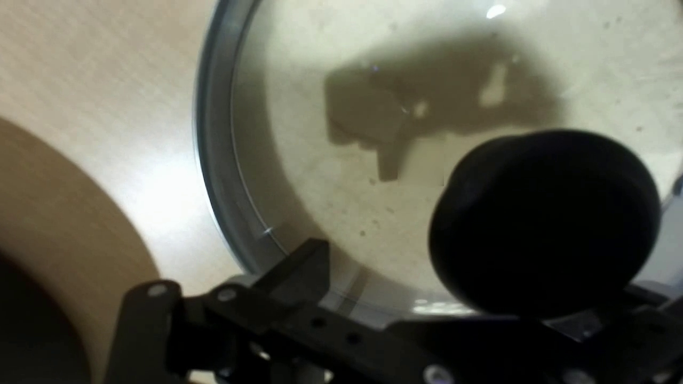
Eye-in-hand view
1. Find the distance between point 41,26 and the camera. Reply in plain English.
Around 15.8 cm.
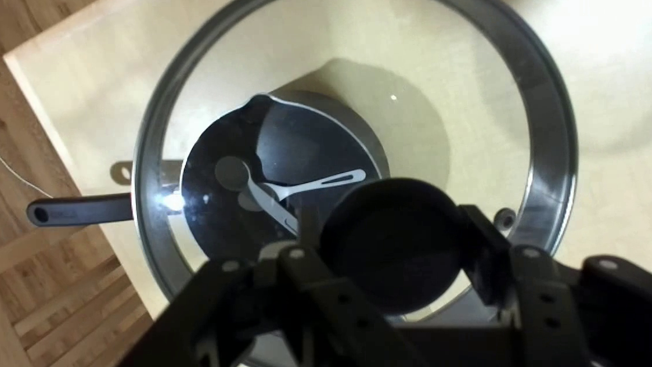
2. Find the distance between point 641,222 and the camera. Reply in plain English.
Around 44.2 cm.
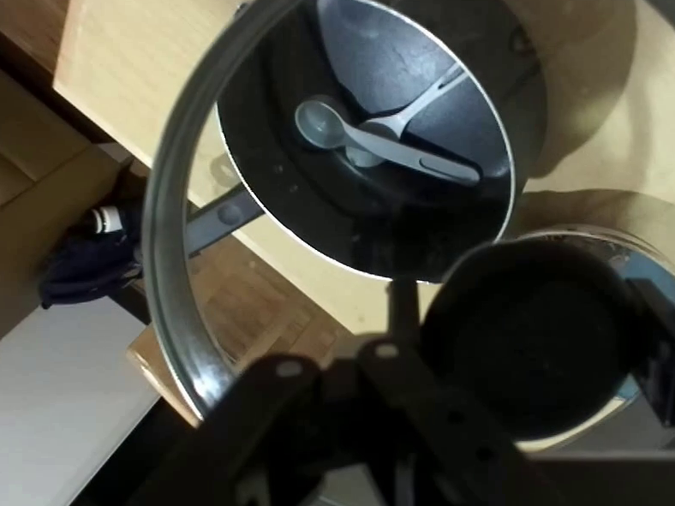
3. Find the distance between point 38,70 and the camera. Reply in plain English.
Around 212.2 cm.
